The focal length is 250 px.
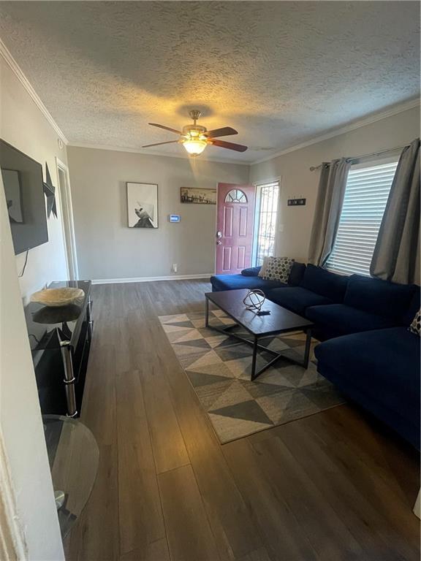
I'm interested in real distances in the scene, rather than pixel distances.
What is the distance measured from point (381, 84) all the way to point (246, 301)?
2.38m

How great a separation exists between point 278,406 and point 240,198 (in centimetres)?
438

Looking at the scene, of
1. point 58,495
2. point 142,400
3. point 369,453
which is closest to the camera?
point 58,495

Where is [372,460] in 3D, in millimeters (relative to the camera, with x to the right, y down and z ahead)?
(983, 1094, 1535)

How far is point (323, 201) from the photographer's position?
363 centimetres

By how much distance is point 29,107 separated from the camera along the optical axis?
8.10 feet

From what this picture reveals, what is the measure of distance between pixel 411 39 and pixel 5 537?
2.93 meters

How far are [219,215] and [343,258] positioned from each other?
262 cm

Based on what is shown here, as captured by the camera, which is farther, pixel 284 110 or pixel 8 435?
pixel 284 110

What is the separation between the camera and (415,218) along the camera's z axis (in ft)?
8.29

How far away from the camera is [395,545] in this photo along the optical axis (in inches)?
44.9

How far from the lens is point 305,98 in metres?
2.55

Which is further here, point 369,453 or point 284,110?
point 284,110

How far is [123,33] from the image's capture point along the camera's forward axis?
1.69 meters

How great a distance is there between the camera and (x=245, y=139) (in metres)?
3.92

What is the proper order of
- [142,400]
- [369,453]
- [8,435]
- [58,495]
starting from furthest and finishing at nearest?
1. [142,400]
2. [369,453]
3. [58,495]
4. [8,435]

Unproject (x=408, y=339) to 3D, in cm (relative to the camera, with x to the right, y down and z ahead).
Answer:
(162, 48, 207)

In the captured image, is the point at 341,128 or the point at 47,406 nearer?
the point at 47,406

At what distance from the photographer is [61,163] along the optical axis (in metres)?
3.80

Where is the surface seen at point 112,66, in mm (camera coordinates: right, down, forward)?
(-796, -1736, 2047)

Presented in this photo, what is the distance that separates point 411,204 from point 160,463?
311cm

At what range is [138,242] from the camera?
16.9 feet

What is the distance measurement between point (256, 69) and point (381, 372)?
2461 millimetres
